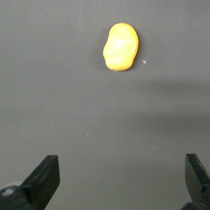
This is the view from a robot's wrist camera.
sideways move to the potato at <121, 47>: left 1.8 cm
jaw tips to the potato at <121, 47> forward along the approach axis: 25.1 cm
